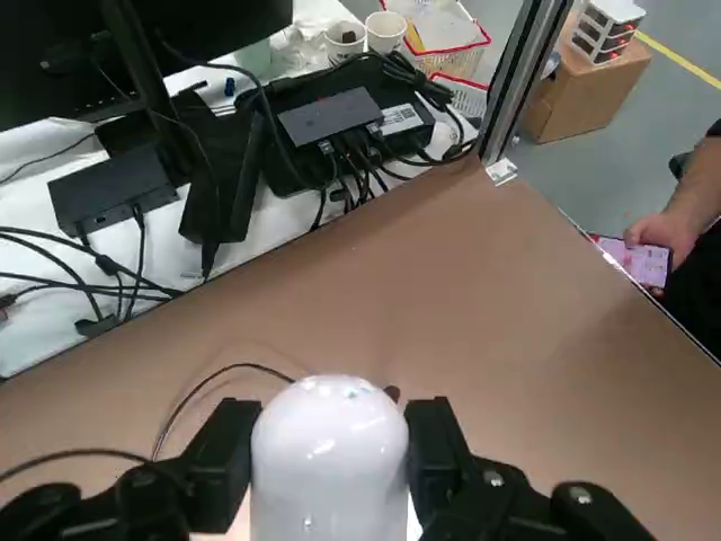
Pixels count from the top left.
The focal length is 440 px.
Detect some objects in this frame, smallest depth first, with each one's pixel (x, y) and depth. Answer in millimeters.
- black monitor: [52, 52], 519 mm
- black power adapter: [90, 200], 585 mm
- black power adapter: [318, 121], 611 mm
- white paper cup: [337, 51], 719 mm
- white paper cup: [385, 30], 762 mm
- white drawer organizer: [603, 29], 1514 mm
- red white basket: [470, 97], 1683 mm
- cardboard box: [581, 96], 1704 mm
- red white basket: [463, 61], 1851 mm

